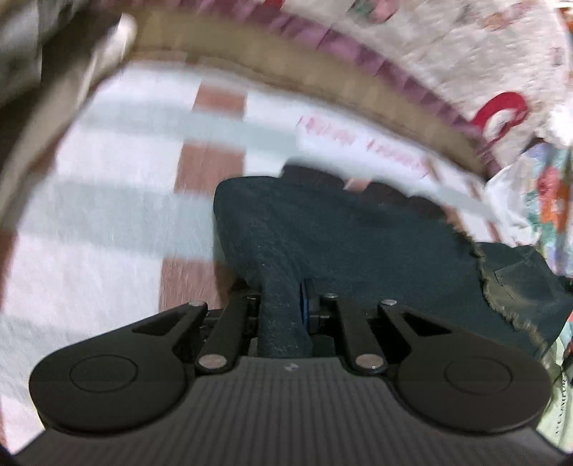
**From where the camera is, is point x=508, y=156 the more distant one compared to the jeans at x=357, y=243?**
yep

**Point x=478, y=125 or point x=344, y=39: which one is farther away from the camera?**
point x=478, y=125

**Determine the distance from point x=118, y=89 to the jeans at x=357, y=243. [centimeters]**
around 35.3 cm

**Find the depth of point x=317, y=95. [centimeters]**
around 44.7 cm

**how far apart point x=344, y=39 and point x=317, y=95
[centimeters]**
around 12.1 cm

